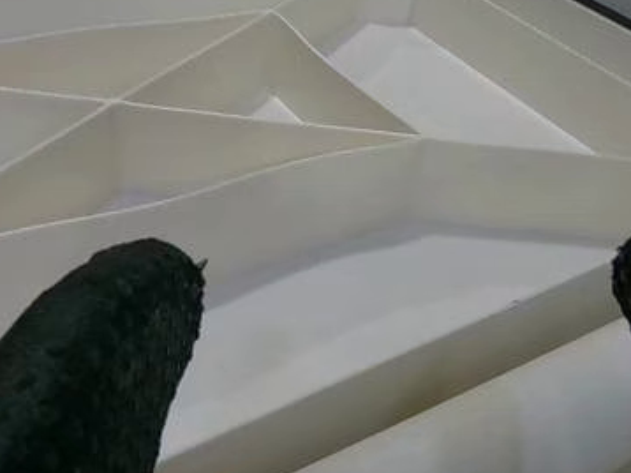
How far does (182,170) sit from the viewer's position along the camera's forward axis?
224 mm

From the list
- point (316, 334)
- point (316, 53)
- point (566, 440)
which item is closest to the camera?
point (566, 440)

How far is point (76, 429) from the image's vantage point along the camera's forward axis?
6.7 cm

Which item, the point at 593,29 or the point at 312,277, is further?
the point at 593,29

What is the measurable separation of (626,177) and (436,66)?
0.413 feet

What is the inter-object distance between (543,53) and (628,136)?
0.193 feet

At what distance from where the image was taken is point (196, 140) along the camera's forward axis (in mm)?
219

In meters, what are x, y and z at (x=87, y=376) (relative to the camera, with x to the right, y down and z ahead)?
(-0.021, 0.013, 0.069)

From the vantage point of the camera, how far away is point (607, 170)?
0.759 ft

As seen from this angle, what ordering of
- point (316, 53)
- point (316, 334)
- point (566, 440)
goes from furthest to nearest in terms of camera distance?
point (316, 53) → point (316, 334) → point (566, 440)

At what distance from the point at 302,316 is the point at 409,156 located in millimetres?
60

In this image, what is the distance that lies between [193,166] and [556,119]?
0.561 feet

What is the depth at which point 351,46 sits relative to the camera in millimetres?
336

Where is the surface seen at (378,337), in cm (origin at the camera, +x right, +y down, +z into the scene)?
(1.7, 2.7, 19.2)

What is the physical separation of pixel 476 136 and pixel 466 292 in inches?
3.96

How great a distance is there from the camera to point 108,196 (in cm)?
22.0

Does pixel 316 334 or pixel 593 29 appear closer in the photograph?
pixel 316 334

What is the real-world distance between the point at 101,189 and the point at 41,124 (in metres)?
0.025

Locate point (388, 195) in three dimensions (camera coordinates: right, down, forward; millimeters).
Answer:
(23, -13, 222)

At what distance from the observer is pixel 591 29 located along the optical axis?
13.37 inches

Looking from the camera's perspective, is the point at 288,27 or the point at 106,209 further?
the point at 288,27

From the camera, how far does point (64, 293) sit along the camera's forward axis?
8.0cm

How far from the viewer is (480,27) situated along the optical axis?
0.343 metres
